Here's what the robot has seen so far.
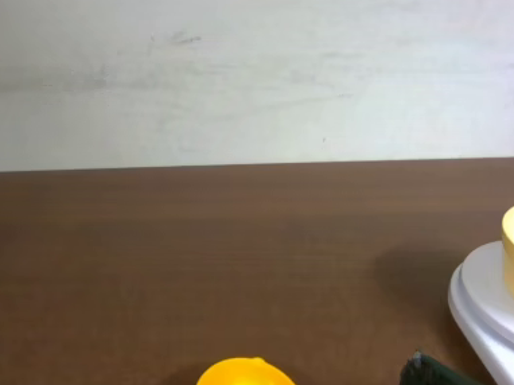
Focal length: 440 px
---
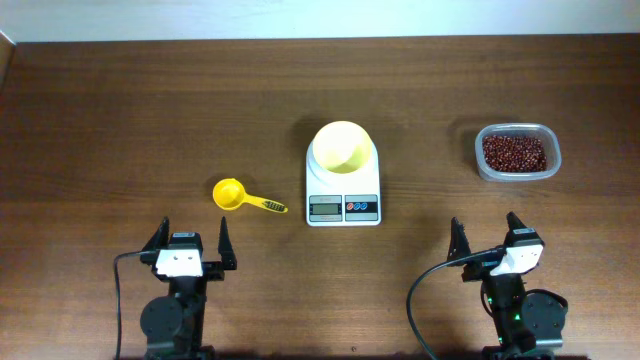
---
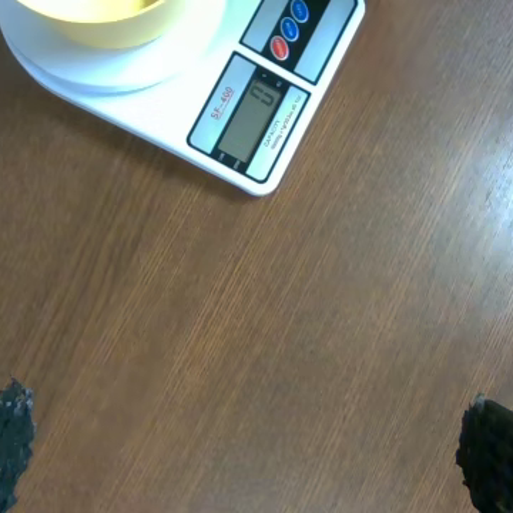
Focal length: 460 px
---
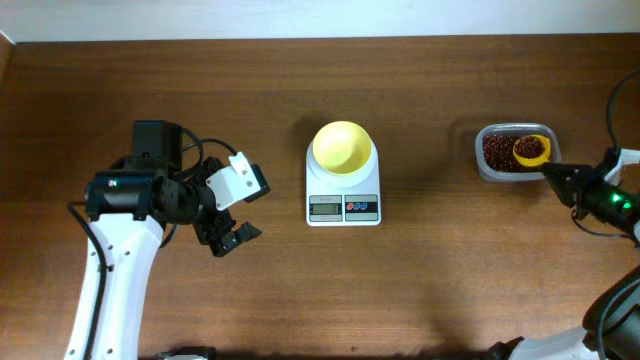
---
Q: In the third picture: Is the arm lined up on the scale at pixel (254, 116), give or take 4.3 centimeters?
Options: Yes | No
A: Yes
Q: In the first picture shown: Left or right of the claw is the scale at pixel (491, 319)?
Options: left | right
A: right
